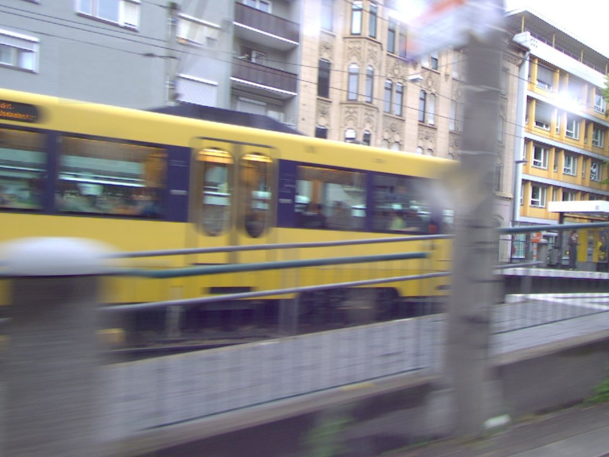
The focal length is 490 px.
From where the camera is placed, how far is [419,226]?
1053cm

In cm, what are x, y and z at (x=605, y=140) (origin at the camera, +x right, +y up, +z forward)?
(3141, 882, 4896)

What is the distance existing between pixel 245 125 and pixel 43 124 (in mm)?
3217

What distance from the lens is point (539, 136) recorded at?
4068 cm

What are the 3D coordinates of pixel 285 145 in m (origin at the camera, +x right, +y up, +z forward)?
(-0.34, 1.47, 9.28)

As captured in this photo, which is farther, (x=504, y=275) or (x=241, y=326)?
(x=241, y=326)

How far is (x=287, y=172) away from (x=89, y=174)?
3.25 metres

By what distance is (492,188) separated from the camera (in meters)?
3.19

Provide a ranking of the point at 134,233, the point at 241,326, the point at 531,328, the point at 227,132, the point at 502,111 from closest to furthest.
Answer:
the point at 502,111 → the point at 531,328 → the point at 134,233 → the point at 227,132 → the point at 241,326

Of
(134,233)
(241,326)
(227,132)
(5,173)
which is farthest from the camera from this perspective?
(241,326)

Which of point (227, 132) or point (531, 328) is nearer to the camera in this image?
point (531, 328)

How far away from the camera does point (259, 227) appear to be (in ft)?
36.6

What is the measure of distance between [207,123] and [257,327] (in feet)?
11.9

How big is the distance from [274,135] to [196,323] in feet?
11.7

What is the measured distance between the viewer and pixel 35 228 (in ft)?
25.0

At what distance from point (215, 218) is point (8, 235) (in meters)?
2.96

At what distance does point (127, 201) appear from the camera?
26.8 feet

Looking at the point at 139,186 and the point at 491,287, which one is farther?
the point at 139,186

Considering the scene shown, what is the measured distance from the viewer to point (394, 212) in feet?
37.0

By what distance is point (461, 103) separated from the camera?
132 inches

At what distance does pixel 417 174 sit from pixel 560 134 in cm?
3921

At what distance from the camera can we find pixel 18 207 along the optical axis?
24.9 feet

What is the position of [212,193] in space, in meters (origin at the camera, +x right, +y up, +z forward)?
(-1.56, 0.58, 8.70)
